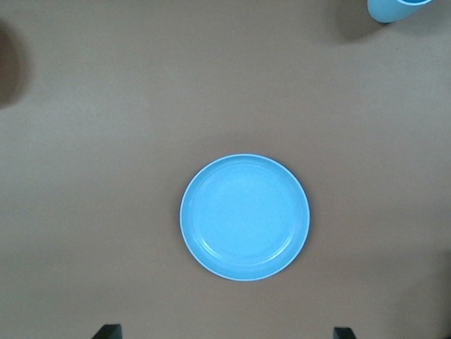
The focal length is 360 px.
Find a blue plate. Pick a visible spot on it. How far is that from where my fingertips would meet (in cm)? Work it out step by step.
Where the fingertips would meet: at (231, 335), depth ≈ 16.4 cm
Blue plate: at (245, 208), depth ≈ 55.8 cm
Forward = object depth - fingertip depth = 55.8 - 16.4 = 39.4 cm
Right of the fingertips ≈ -0.4 cm
Down from the fingertips ≈ -5.4 cm
Straight-line distance = sqrt(forward^2 + right^2 + down^2) = sqrt(39.4^2 + (-0.4)^2 + (-5.4)^2) = 39.8 cm
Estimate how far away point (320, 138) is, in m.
0.547
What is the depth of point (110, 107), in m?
0.542
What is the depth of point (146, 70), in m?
0.532
